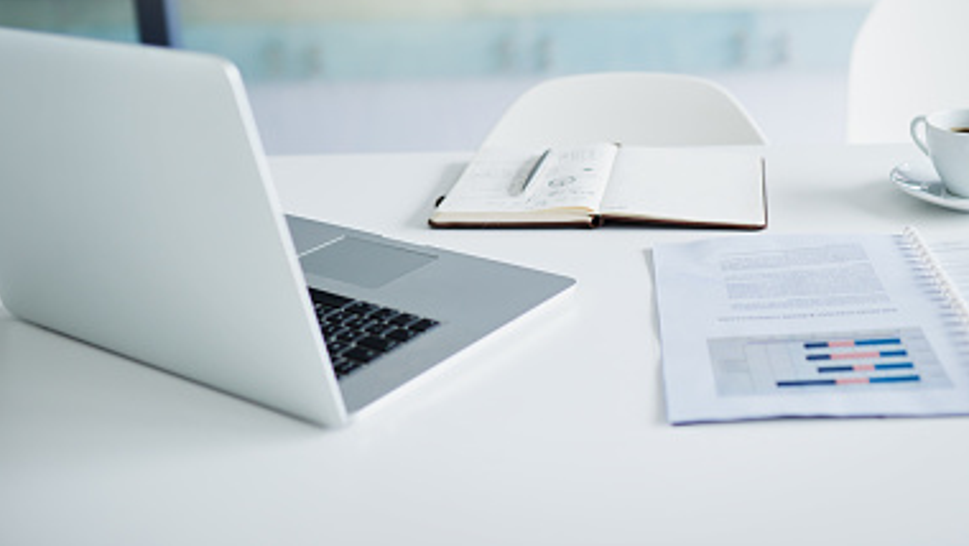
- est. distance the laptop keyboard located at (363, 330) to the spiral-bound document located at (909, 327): 0.39 meters
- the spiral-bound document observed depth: 1.43 meters
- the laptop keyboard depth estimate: 1.45 meters
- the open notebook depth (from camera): 1.77 meters
